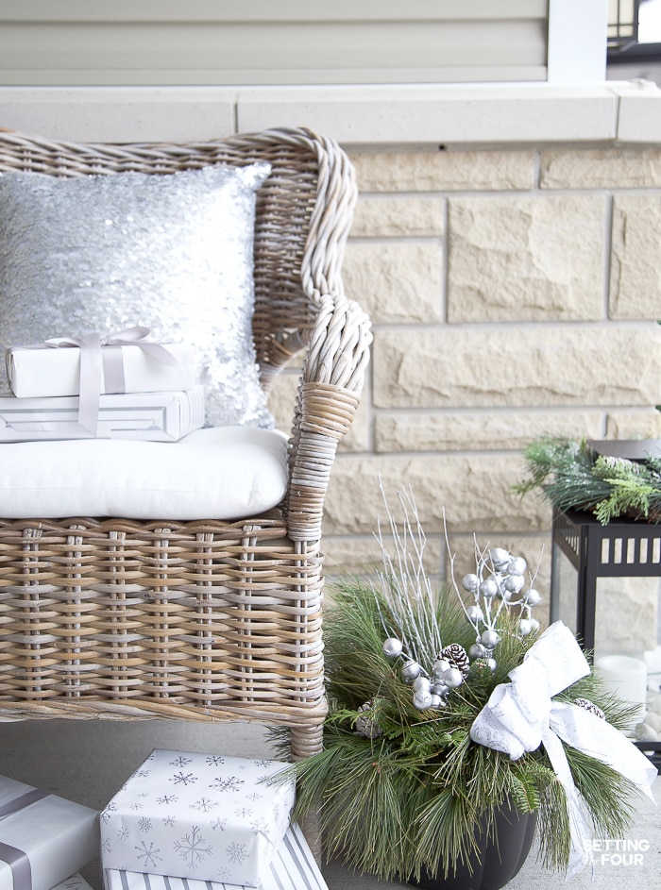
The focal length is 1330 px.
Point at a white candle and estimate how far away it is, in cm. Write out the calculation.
Location: (624, 677)
Opposite edges: (602, 656), (646, 698)
Apparent size = sqrt((646 - 602)^2 + (698 - 656)^2) = 61 px
Actual size: about 8.9 cm
Depth = focal length * actual size / apparent size = 1330 * 8.9 / 61 = 194.0 cm
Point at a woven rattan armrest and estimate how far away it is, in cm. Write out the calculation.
Location: (325, 409)
Opposite edges: (298, 539), (347, 301)
Apparent size = sqrt((347 - 298)^2 + (539 - 301)^2) = 243 px
Actual size: about 30.2 cm
Depth = focal length * actual size / apparent size = 1330 * 30.2 / 243 = 165.3 cm
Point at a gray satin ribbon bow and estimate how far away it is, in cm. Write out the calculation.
Location: (106, 365)
Opposite edges: (78, 393), (147, 327)
Apparent size = sqrt((147 - 78)^2 + (393 - 327)^2) = 95 px
Actual size: about 12.5 cm
Depth = focal length * actual size / apparent size = 1330 * 12.5 / 95 = 175.0 cm
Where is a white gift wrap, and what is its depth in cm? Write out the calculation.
Location: (66, 371)
Opposite edges: (8, 371), (193, 369)
Apparent size = sqrt((193 - 8)^2 + (371 - 369)^2) = 185 px
Actual size: about 24.4 cm
Depth = focal length * actual size / apparent size = 1330 * 24.4 / 185 = 175.4 cm
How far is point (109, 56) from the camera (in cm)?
241.2
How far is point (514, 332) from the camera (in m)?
2.482
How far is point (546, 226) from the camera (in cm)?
245.1
